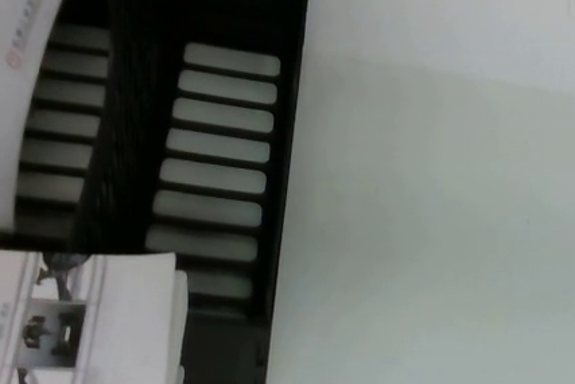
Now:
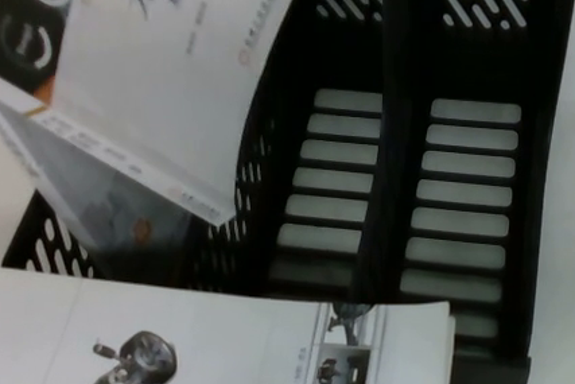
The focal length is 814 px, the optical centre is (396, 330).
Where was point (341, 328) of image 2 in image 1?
[52, 281]
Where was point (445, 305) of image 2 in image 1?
[171, 256]
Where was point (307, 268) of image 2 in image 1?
[37, 221]
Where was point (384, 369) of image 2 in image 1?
[101, 327]
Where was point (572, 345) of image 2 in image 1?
[328, 305]
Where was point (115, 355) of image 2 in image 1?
out of view
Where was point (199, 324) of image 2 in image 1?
out of view
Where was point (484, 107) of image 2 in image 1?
[241, 56]
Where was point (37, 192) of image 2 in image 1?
out of view
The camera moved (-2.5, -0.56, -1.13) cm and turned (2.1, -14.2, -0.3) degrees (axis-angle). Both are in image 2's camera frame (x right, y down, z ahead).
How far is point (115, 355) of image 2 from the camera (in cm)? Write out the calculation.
Match in image 1: out of view, so can't triangulate
Depth by eye ~ 33.7 cm
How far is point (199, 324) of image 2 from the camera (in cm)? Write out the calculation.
Match in image 1: out of view, so can't triangulate
Depth by eye ~ 34.3 cm
